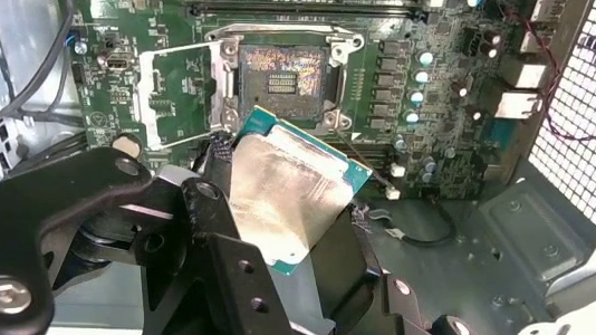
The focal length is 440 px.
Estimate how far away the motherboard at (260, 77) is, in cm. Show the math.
Actual size ≈ 30.3 cm
Endpoints: (74, 77), (547, 77)
Size in the image = 547 − 74 = 473 px
Depth = focal length × actual size / size in the image = 440 × 30.3 / 473 = 28.2 cm
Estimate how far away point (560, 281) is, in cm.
22.6
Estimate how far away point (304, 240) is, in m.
0.156
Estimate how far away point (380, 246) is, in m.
0.315
